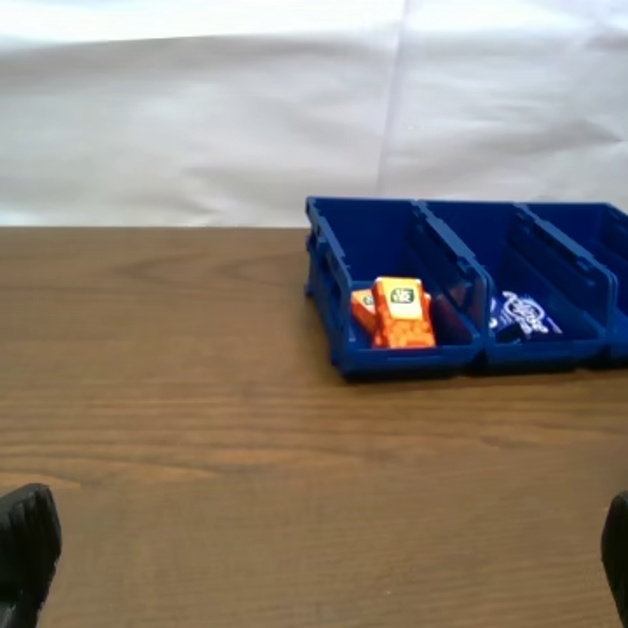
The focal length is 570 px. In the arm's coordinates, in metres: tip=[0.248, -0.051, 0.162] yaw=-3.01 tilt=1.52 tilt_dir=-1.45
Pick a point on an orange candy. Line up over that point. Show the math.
Orange candy: pixel (400, 314)
Spot straight below the gripper: below the image
Gap right in the image ≈ 0.054 m
Gap up in the image ≈ 0.290 m
Image right, in the arm's axes = (cos(yaw), sin(yaw)) = (cos(-3.01), sin(-3.01)) = (-0.991, -0.131)
Image up, in the arm's axes = (-sin(yaw), cos(yaw)) = (0.131, -0.991)
Move = gap right × image right + gap up × image up = 0.054 × (-0.991, -0.131) + 0.290 × (0.131, -0.991) = (-0.016, -0.294) m
Target = tip + move = (0.248, -0.051) + (-0.016, -0.294) = (0.232, -0.345) m
Length of the move = √((-0.016)² + (-0.294)²) = 0.294 m
Already lined up (within 0.02 m)? 0.294 ≥ 0.02, so no
